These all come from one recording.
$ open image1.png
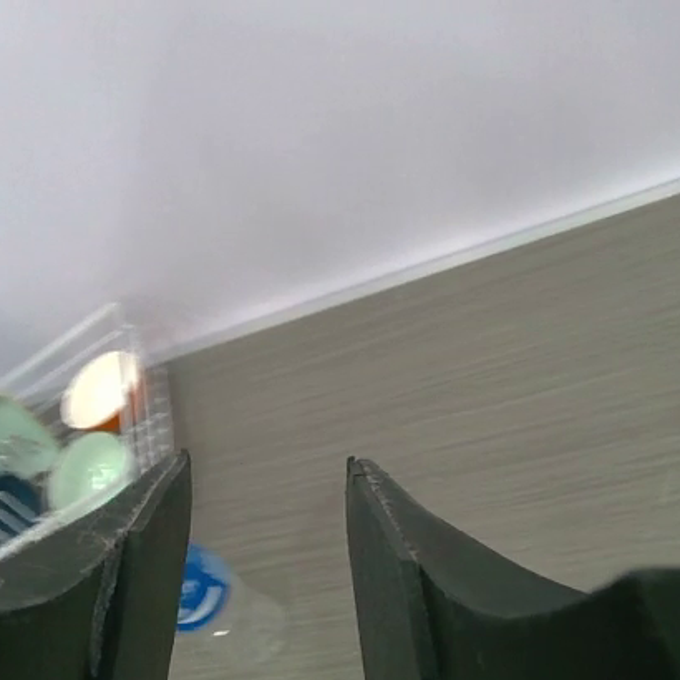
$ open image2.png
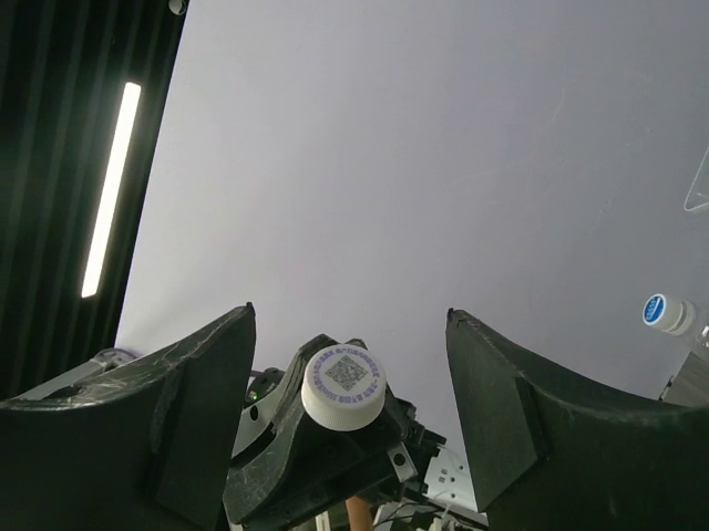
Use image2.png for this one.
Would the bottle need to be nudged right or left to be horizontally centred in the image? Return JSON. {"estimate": "left"}
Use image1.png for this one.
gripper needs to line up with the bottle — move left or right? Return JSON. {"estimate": "left"}
